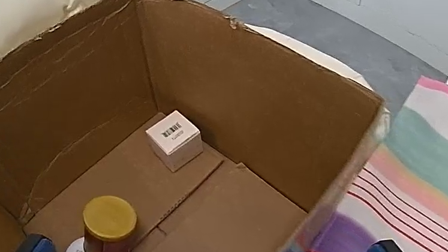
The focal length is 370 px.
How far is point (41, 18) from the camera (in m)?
0.47
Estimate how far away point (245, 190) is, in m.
0.45
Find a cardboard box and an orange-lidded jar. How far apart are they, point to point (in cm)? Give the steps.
Cardboard box: at (54, 125), depth ≈ 41.3 cm
Orange-lidded jar: at (108, 215), depth ≈ 36.6 cm
Offset across the image ≈ 12.3 cm
Depth offset = 41.3 - 36.6 = 4.7 cm
Distance = sqrt(offset across the image^2 + depth offset^2) = sqrt(12.3^2 + 4.7^2) = 13.2 cm
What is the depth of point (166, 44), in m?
0.42
